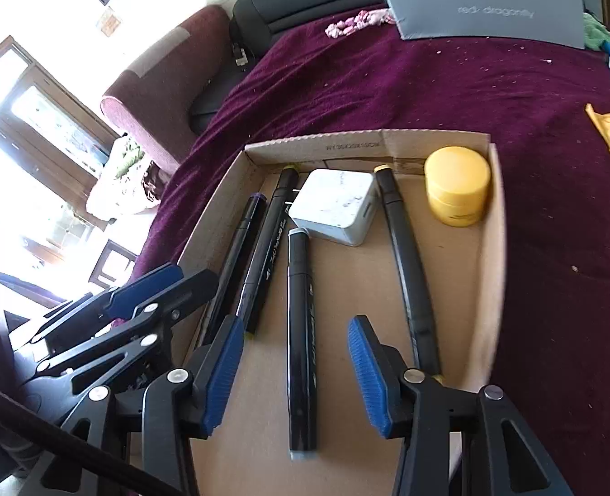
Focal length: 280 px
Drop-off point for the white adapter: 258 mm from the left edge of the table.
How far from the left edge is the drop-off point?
258 mm
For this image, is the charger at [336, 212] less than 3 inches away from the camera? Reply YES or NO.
NO
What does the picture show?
A gripper reaches over an open brown box holding black marker pens, a white plug adapter and a small round container, on a cloth-covered surface in a room.
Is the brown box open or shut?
The brown box is open.
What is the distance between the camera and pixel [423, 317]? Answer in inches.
5.0
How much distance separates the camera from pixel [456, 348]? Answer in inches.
4.9
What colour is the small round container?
The small round container is yellow.
